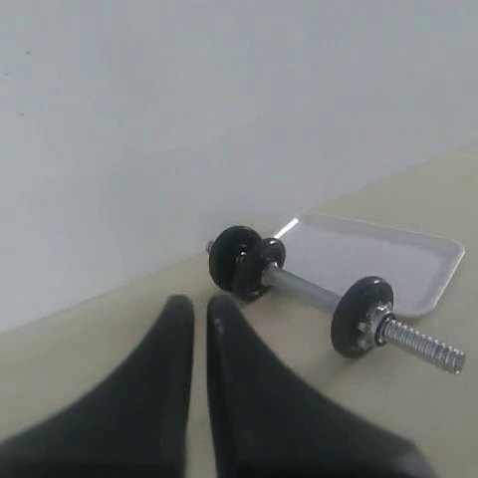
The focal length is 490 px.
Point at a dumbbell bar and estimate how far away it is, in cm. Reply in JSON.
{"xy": [245, 261], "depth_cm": 58.0}
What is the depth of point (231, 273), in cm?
59.0
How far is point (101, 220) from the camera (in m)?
0.66
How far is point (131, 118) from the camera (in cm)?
63.6
